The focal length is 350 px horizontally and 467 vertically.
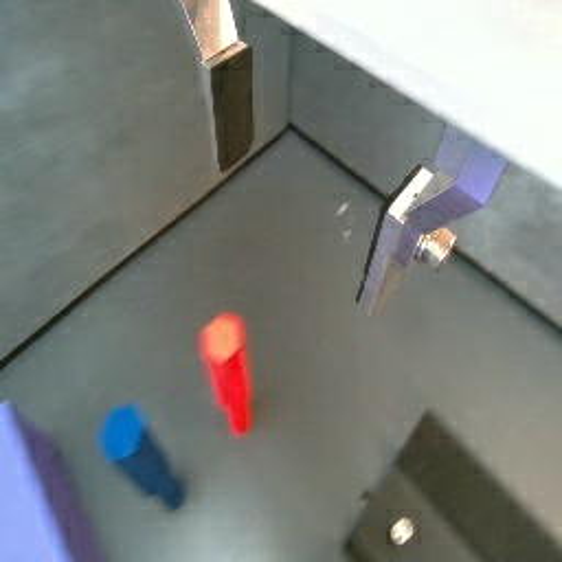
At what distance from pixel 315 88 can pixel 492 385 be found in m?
0.303

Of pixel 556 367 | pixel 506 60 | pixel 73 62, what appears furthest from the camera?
pixel 73 62

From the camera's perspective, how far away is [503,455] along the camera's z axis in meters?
0.253

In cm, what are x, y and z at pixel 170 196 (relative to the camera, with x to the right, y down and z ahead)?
(-11.0, -6.9, 36.3)

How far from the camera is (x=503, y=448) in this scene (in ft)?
0.838

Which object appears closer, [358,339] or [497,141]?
[497,141]

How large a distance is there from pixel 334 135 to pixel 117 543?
36.6 centimetres

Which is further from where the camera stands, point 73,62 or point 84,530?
point 73,62

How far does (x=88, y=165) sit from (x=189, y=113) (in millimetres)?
111

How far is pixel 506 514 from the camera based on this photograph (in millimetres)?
208

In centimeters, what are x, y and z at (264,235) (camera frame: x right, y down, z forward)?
(-1.0, -3.7, 36.1)

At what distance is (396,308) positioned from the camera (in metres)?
0.315

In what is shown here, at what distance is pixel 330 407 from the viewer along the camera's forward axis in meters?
0.274

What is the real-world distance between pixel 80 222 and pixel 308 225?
0.223 m

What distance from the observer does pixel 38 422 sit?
27.3 cm

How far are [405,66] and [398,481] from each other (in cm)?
22.8

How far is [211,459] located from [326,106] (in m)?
0.318

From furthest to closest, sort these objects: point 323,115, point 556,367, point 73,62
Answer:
point 323,115 > point 73,62 > point 556,367

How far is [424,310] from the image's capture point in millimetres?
314

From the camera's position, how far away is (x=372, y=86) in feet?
1.218

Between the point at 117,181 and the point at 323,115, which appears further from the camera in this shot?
the point at 323,115

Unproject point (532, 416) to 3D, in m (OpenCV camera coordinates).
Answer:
(0.202, 0.078, 0.266)

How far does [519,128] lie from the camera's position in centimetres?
6.1
